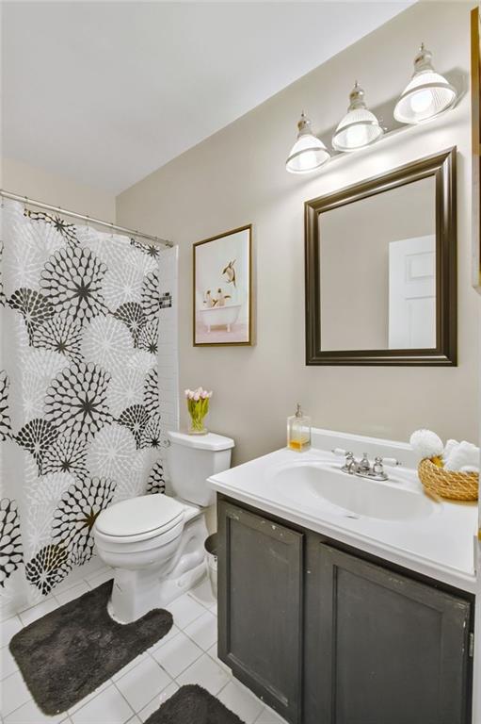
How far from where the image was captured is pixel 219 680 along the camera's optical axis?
125 cm

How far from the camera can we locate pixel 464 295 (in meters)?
1.10

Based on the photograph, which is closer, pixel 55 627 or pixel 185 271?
pixel 55 627

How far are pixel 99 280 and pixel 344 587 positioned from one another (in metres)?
1.75

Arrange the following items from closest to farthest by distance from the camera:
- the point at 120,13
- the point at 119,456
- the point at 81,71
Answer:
the point at 120,13 → the point at 81,71 → the point at 119,456

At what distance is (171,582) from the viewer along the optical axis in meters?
1.68

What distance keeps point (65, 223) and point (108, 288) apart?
14.6 inches

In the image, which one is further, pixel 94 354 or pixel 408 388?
pixel 94 354

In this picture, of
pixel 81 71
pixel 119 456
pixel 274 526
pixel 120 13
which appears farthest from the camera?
pixel 119 456

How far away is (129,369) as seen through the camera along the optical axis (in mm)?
1961

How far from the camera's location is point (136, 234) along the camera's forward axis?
2029 mm

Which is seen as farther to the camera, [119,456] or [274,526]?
[119,456]

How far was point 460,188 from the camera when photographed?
1.10 metres

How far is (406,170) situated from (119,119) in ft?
4.86

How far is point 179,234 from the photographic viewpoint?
2090 millimetres

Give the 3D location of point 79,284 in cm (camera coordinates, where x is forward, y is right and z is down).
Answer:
(173, -84, -40)

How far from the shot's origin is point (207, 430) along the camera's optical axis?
1886 millimetres

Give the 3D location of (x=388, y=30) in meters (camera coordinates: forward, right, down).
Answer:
(1.24, 0.55, -1.23)

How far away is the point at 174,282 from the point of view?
2.11m

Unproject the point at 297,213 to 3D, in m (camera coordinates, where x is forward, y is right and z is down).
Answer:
(1.52, 0.26, -0.68)

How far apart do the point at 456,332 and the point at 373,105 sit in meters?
0.92

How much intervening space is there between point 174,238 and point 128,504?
1.58 metres

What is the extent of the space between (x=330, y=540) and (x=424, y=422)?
578mm
